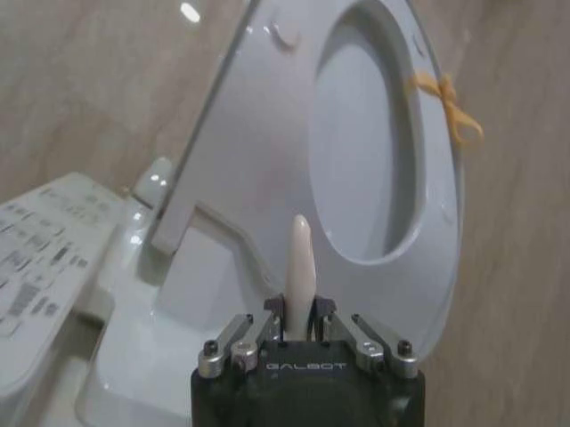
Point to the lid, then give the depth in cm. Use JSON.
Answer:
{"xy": [365, 150], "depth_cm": 43.6}

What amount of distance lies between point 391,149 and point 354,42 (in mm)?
136

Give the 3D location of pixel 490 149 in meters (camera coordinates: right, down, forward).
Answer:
(0.546, -0.134, 0.759)

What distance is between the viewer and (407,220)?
407 mm

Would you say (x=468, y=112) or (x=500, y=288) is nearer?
(x=500, y=288)

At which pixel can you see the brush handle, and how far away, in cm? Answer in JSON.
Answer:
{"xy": [300, 253], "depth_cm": 18.5}

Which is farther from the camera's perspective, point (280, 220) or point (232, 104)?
point (280, 220)

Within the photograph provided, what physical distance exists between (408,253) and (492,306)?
392 millimetres

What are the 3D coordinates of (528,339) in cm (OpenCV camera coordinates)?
(46.6, 17.6, 54.5)

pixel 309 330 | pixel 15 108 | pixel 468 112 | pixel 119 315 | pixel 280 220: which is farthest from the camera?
pixel 468 112

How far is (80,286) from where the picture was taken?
176 millimetres

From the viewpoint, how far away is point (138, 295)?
275 mm

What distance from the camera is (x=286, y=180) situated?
30.0 centimetres

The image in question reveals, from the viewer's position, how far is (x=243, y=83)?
0.275 meters

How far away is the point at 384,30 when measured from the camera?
449 mm

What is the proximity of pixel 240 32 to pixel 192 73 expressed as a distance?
12.11 inches

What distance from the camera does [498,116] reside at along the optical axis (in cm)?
77.9

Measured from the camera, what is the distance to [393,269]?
367 mm

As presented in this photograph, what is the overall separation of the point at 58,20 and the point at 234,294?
433 millimetres
